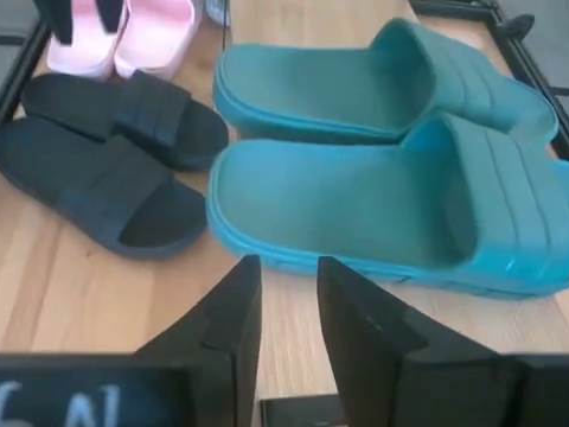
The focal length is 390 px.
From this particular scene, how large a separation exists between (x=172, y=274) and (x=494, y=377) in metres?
0.36

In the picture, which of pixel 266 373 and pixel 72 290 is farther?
pixel 72 290

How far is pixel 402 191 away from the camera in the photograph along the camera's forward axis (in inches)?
9.42

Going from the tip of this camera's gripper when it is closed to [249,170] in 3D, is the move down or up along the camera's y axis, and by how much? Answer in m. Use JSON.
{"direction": "up", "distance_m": 0.044}

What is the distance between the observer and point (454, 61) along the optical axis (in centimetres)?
25.0

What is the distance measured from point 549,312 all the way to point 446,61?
16.7 cm

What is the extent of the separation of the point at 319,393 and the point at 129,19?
20.70 inches

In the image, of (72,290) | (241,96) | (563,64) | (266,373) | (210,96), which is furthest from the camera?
(563,64)

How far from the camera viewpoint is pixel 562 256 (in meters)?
0.21

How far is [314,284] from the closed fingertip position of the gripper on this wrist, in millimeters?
121

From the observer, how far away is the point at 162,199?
368 millimetres

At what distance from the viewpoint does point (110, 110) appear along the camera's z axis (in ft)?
1.36

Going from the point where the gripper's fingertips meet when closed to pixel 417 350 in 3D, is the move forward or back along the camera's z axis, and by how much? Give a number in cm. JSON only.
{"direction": "back", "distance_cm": 5.0}

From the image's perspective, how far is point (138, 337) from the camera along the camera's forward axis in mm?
334

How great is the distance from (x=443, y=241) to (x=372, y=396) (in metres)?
0.17

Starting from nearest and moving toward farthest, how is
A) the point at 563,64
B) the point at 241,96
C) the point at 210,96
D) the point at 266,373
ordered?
the point at 266,373, the point at 241,96, the point at 210,96, the point at 563,64

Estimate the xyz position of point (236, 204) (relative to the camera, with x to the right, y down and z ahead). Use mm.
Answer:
(-27, -5, 210)

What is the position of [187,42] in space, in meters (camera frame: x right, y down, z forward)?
(-0.138, -0.243, 0.534)

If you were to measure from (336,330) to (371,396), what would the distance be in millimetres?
20

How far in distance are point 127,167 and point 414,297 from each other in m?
0.27

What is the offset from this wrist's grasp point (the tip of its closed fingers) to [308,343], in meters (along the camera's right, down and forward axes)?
(0.010, 0.052, 0.100)

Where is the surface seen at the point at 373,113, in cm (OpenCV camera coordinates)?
(5.9, -6.7, 26.2)

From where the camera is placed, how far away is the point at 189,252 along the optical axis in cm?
38.6

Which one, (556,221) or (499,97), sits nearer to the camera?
(556,221)

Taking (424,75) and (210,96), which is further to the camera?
(210,96)

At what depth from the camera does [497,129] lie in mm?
252

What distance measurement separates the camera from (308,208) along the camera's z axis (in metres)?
0.22
